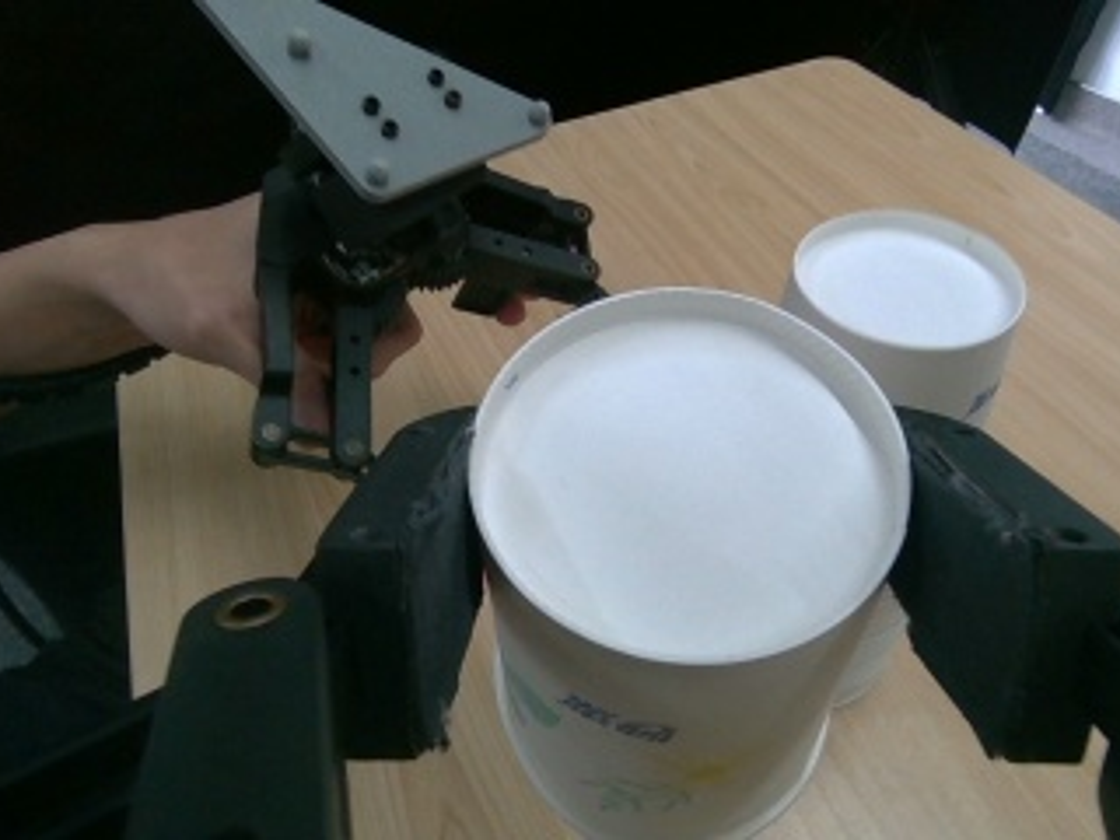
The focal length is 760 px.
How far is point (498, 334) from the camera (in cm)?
43.5
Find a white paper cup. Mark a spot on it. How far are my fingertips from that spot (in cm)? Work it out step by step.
Where the fingertips would meet: at (674, 463), depth ≈ 11.2 cm
White paper cup: at (691, 463), depth ≈ 8.6 cm
Ahead = object depth − fingertip depth = 8.6 − 11.2 = -2.6 cm
Right of the fingertips ≈ 0.0 cm
Down from the fingertips ≈ -0.2 cm
Straight-line distance = √(ahead² + right² + down²) = √((-2.6)² + 0.0² + (-0.2)²) = 2.6 cm
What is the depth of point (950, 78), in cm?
145.2
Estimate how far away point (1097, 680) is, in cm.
6.9
